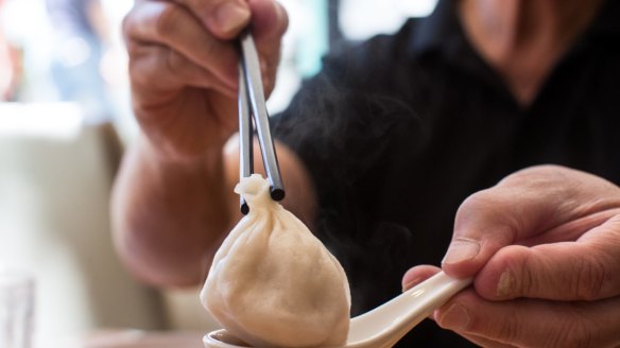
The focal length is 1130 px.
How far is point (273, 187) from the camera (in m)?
0.509
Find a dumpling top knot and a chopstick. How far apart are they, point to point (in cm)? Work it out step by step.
Dumpling top knot: pixel (255, 192), depth ≈ 50.7 cm
Chopstick: pixel (261, 120), depth ≈ 54.8 cm
Gap in the image plane ≈ 3.4 cm
Depth gap = 54.8 − 50.7 = 4.1 cm
Distance = √(gap in the image plane² + depth gap²) = √(3.4² + 4.1²) = 5.3 cm
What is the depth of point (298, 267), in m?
0.497
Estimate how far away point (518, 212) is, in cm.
54.0
